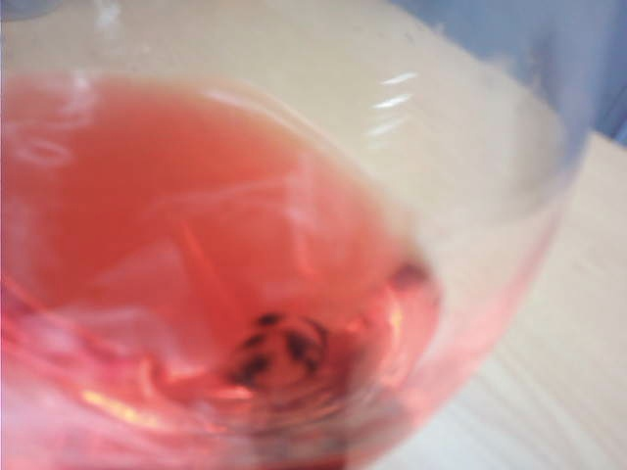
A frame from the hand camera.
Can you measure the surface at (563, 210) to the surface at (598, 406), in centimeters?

20.6 cm

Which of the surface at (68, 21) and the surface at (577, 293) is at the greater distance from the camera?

The surface at (68, 21)

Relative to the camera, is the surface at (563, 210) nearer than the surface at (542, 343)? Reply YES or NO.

NO

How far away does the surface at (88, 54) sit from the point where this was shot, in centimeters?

53.1 cm

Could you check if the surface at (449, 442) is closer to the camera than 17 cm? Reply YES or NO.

NO

